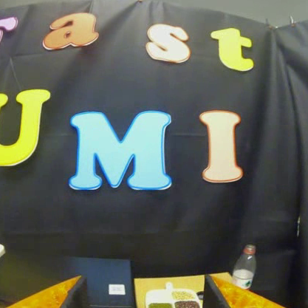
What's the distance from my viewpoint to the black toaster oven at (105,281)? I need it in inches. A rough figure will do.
16 inches, roughly.
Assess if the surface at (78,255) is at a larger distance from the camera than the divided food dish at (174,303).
yes
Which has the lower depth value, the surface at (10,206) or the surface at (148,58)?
The nearer one is the surface at (10,206).
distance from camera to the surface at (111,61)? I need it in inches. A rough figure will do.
About 37 inches.
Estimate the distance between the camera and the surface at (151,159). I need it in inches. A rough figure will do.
I'd say 36 inches.
